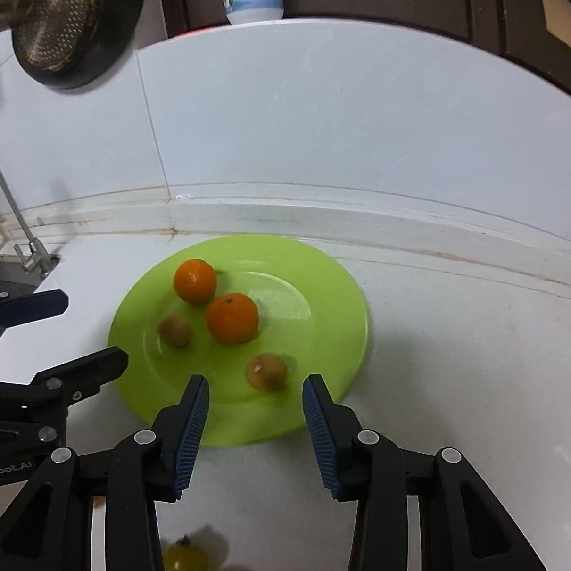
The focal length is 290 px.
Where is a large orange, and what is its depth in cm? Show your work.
Pixel: (231, 314)
Edges: (207, 323), (258, 313)
Apparent size = √((258 - 207)² + (323 - 313)²) = 52 px
Physical size ≈ 3.9 cm
Depth = focal length · physical size / apparent size = 290 · 3.9 / 52 = 21.8 cm
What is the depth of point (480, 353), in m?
0.197
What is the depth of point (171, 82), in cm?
23.0
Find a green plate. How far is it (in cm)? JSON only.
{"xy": [310, 302], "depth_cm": 24.7}
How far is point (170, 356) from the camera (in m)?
0.226
